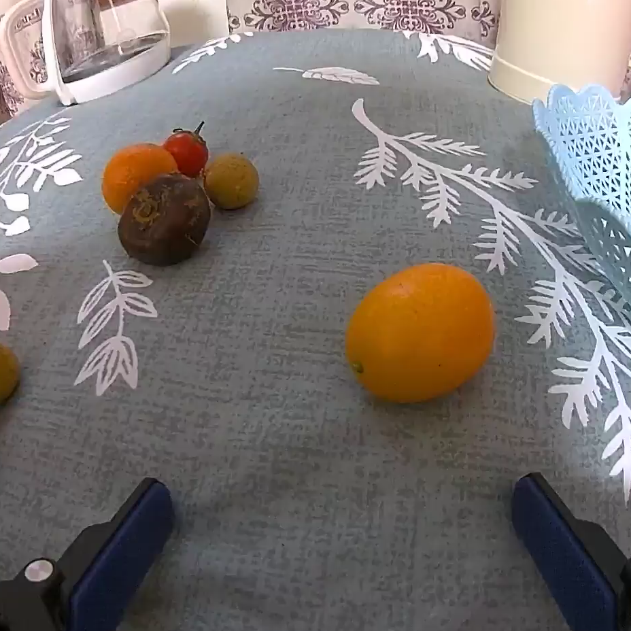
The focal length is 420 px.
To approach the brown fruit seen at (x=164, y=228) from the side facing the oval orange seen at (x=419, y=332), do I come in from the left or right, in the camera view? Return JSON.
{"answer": "right"}
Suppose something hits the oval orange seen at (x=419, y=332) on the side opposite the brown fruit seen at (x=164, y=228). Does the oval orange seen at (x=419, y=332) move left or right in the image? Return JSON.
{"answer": "left"}
